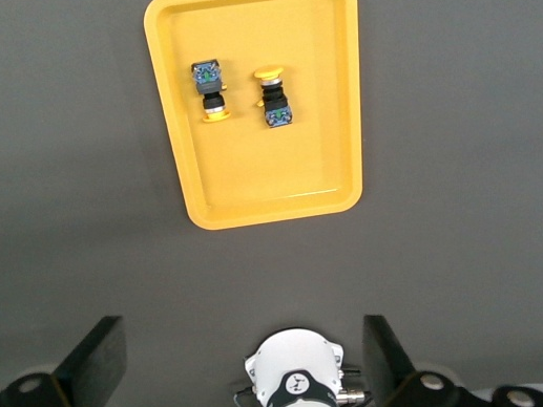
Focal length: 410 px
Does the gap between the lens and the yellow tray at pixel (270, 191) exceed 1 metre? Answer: No
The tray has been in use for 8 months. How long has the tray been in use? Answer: 8 months
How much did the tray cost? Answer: Can't tell from the photo
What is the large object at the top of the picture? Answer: A yellow tray
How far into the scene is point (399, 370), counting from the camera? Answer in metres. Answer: 0.116
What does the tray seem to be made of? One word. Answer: Plastic
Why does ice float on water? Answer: Ice floats because it is less dense than liquid water.
